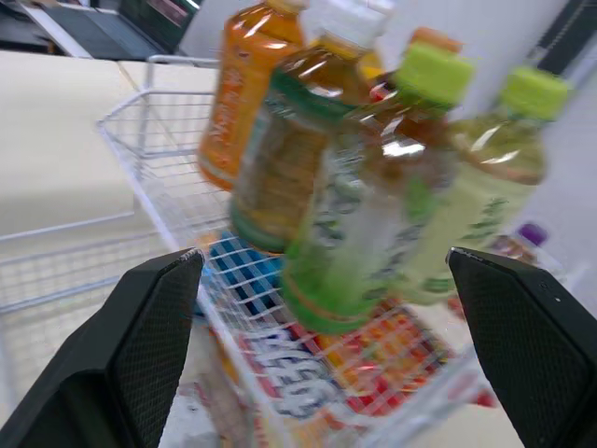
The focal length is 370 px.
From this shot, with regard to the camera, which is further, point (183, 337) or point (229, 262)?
point (229, 262)

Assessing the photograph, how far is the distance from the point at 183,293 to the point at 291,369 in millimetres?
182

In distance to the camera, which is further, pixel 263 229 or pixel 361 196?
pixel 263 229

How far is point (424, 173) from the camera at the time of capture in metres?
0.146

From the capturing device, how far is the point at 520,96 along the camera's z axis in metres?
0.183

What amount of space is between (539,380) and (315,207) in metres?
0.121

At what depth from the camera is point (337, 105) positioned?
0.179m

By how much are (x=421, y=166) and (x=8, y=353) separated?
0.322 meters

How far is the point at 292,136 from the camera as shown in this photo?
0.633 ft

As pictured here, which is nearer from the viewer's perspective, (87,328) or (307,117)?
(87,328)

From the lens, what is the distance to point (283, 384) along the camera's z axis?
0.243 meters

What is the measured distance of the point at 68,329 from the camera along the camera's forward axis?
0.990ft

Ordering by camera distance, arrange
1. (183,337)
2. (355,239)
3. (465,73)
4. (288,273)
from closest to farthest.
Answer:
1. (183,337)
2. (465,73)
3. (355,239)
4. (288,273)

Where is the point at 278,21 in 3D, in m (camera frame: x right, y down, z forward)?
(-0.013, -0.120, 0.211)

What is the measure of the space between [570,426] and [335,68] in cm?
16.8

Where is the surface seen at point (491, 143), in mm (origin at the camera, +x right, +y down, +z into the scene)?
(100, -43, 189)

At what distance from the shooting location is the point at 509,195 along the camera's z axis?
0.621ft

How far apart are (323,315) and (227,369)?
0.470 ft

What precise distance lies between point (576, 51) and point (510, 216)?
0.583 metres

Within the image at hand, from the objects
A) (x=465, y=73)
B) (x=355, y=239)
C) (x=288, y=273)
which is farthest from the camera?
(x=288, y=273)

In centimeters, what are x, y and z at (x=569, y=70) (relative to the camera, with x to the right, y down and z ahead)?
(45.4, -26.3, 60.7)

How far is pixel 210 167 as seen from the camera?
268 mm

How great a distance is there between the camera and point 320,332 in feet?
0.657
